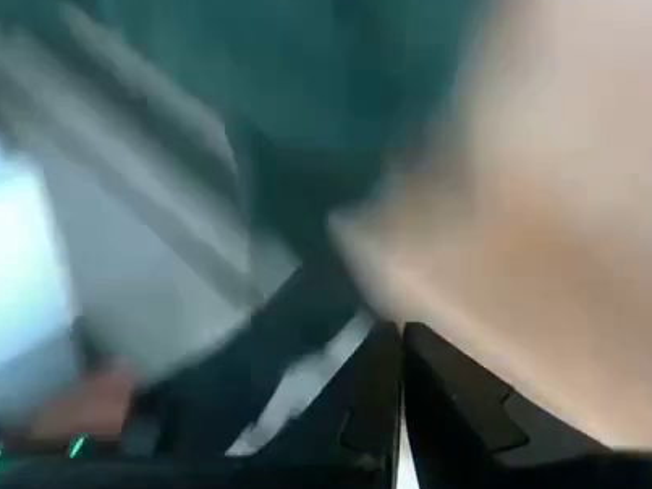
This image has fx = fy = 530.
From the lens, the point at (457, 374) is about 0.08 metres away.
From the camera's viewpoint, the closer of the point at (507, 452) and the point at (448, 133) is the point at (507, 452).
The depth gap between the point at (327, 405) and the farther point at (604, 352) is 0.04 metres.
